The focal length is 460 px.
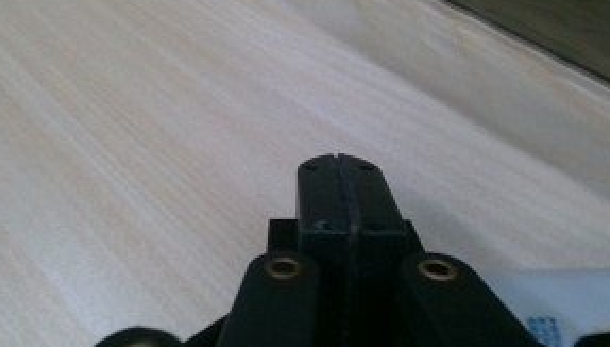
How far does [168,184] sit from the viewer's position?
0.146m

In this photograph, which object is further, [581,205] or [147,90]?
[147,90]

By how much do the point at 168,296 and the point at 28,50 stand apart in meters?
0.118

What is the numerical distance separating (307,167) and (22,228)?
4.14 inches

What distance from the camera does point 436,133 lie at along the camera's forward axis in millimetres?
142

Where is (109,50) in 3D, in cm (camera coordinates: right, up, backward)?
(-7.4, 4.7, -17.1)

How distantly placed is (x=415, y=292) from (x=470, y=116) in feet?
0.297

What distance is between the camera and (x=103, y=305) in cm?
13.4

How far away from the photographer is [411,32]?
15.6 cm

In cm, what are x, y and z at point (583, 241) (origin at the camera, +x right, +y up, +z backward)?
(7.4, -1.8, -12.5)

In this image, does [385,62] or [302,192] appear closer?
[302,192]

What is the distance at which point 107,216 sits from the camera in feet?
0.475

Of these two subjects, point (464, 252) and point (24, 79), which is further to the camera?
point (24, 79)

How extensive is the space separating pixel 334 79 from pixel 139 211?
0.250ft

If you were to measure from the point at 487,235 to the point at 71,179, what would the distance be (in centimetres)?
13.1

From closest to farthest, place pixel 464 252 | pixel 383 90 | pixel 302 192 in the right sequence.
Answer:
pixel 302 192, pixel 464 252, pixel 383 90

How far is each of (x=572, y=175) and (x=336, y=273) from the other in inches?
3.55

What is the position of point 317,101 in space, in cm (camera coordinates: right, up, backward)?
(0.4, 2.4, -15.1)

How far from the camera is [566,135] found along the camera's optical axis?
0.136m

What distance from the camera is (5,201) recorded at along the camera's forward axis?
15.1 cm

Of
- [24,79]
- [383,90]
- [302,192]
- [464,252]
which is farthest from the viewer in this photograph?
[24,79]

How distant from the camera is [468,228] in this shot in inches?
5.11

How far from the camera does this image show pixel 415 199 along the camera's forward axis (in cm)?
13.5
